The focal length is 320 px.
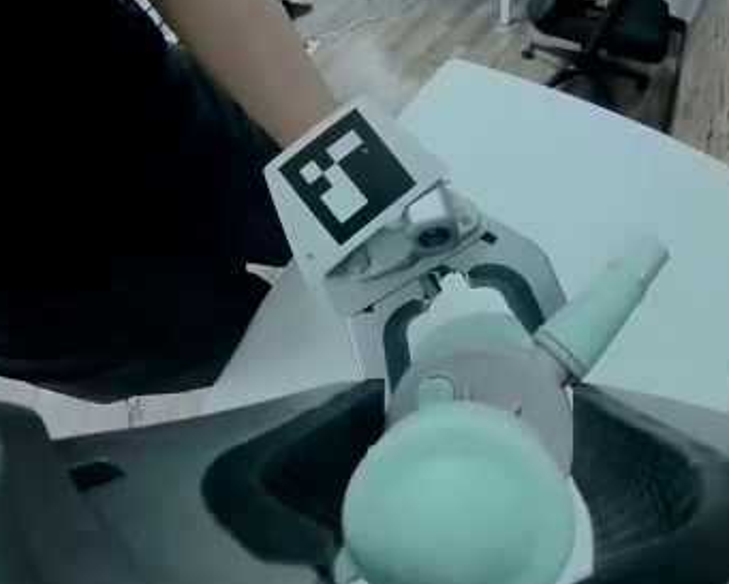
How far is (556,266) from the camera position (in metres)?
0.34

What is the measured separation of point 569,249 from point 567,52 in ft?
4.74

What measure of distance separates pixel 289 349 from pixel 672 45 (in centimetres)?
238.1

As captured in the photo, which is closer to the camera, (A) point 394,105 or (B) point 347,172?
(B) point 347,172

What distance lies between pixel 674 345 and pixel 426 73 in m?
1.72

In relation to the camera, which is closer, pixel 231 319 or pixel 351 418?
pixel 351 418

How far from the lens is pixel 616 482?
57 mm

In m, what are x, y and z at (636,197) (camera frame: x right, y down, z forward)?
(0.351, -0.116, 0.310)

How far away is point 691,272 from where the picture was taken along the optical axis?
0.26 meters

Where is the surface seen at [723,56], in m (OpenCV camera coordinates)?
(1.041, -0.703, 0.400)

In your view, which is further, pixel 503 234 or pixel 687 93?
pixel 687 93

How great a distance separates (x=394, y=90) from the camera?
1.50 metres

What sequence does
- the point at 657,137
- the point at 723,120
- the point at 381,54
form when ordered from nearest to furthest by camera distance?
the point at 657,137 → the point at 723,120 → the point at 381,54

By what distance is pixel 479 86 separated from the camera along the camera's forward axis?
17.24 inches

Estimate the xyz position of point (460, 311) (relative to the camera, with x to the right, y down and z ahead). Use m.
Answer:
(0.110, 0.025, 0.370)

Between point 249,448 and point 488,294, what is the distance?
0.34 metres

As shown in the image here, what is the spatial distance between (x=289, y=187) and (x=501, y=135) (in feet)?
1.25

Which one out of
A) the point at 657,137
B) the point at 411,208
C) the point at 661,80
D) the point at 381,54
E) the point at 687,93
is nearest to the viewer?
the point at 411,208

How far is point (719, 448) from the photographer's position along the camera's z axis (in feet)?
0.10

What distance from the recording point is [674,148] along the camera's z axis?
295 millimetres

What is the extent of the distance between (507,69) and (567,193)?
144.7cm

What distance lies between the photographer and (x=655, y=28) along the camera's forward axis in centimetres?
58.6

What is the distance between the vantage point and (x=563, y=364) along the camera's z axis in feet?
0.28
